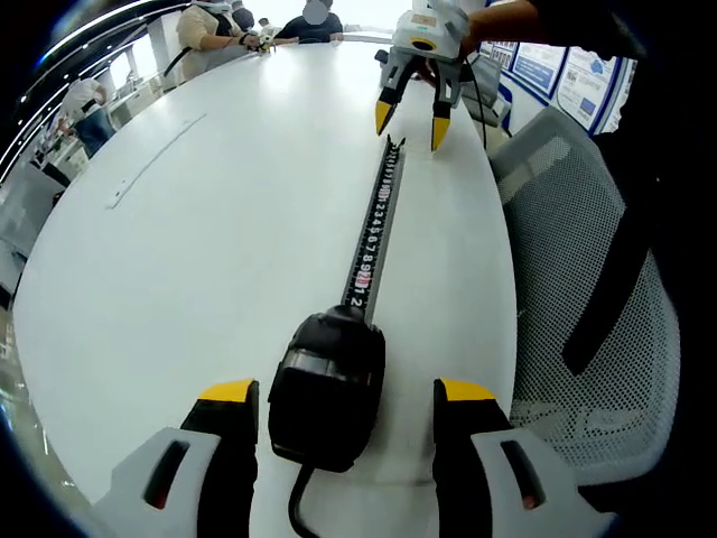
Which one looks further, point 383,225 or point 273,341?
point 383,225

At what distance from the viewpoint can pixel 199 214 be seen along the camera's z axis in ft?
0.746

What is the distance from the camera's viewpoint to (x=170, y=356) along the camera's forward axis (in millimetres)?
153

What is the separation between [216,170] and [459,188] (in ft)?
1.068

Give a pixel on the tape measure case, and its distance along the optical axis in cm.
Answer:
(328, 386), 7.7 cm

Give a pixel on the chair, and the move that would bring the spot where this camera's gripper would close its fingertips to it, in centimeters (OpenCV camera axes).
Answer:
(537, 191), offset (26.9, -18.1, 14.5)

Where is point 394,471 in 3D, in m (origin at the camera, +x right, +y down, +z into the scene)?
(0.030, 0.147, 0.129)

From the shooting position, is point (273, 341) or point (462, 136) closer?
point (273, 341)

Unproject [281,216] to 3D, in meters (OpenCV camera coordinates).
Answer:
(-0.074, -0.057, 0.228)

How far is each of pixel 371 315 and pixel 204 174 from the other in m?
0.291

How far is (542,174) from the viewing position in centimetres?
25.0

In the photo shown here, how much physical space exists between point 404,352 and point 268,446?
0.129 metres

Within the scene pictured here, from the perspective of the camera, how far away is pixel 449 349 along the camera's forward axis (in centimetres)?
17.8

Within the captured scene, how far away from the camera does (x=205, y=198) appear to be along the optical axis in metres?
0.239

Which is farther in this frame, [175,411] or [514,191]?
[514,191]

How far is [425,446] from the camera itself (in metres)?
0.140

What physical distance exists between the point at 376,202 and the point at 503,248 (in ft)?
0.499

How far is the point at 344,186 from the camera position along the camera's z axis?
9.97 inches

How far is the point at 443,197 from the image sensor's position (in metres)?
0.257
